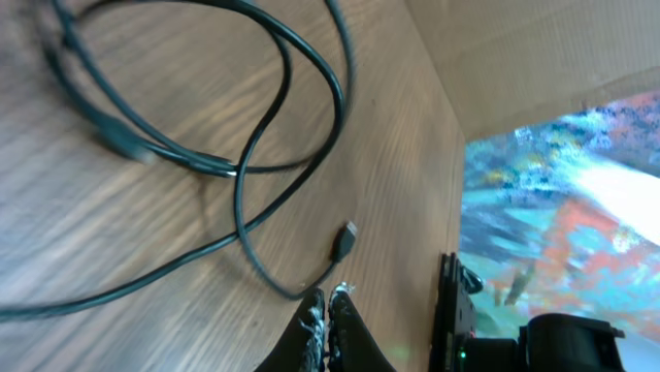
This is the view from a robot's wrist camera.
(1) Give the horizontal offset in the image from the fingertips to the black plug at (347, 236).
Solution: 1.5 cm right
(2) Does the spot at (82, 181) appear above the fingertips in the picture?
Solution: yes
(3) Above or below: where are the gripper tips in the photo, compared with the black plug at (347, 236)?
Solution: below
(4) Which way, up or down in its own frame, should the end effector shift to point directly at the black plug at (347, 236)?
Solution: down
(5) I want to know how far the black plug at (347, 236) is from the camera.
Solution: 31.1 cm
